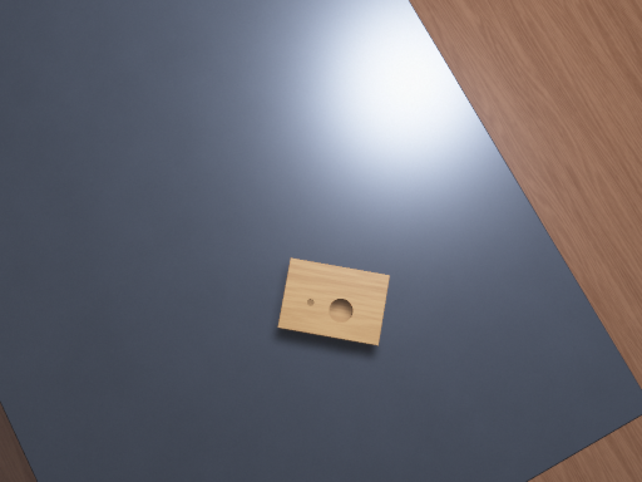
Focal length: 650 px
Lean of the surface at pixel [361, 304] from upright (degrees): 90
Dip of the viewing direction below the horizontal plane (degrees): 82
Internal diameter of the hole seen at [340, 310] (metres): 0.028
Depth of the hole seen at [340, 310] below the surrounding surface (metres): 0.013
